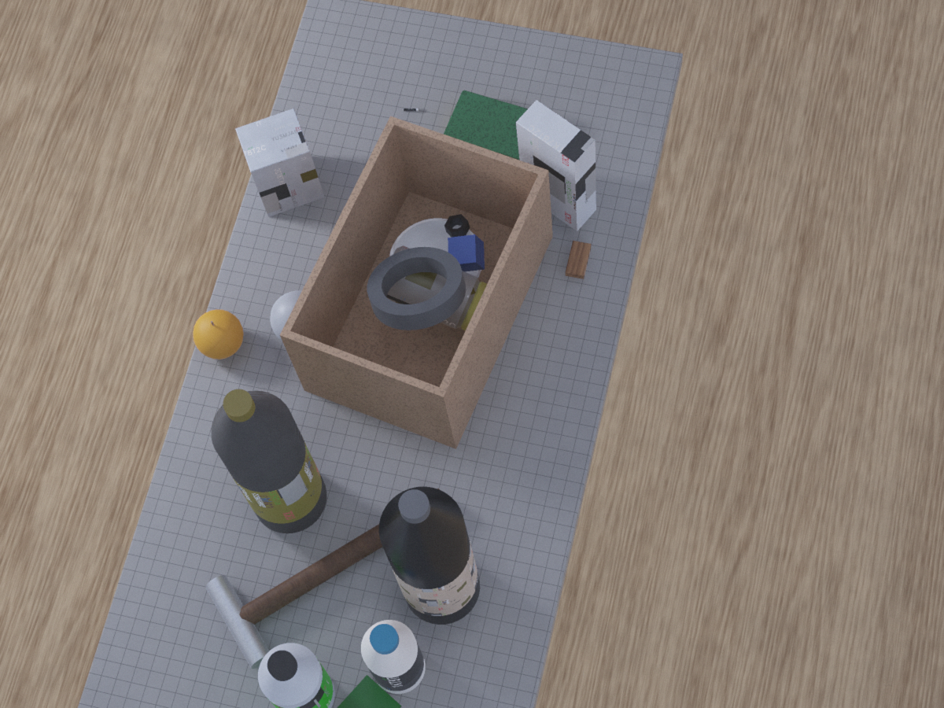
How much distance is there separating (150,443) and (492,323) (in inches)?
45.79

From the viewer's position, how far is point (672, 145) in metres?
3.127

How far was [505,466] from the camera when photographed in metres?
2.027

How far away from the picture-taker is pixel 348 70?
225.2 centimetres

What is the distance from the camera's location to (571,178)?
202.0cm

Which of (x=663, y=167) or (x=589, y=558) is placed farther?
(x=663, y=167)

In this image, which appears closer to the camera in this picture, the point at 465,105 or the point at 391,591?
the point at 391,591

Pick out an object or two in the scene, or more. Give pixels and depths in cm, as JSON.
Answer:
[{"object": "hammer", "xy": [282, 593], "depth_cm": 196.2}]

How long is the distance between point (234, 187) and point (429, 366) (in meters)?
1.189

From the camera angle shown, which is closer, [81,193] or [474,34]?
[474,34]

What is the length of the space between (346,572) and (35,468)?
115.6 cm

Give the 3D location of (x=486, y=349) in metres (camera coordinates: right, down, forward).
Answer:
(0.017, -0.005, 2.006)

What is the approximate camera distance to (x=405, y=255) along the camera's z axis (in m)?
1.986

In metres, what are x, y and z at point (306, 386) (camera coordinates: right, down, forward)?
(-0.198, 0.039, 2.064)

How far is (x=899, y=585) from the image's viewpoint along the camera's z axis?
2.788 metres

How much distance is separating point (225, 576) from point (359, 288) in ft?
1.275

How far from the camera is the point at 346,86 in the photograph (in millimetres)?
2243

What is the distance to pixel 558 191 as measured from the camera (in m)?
2.077
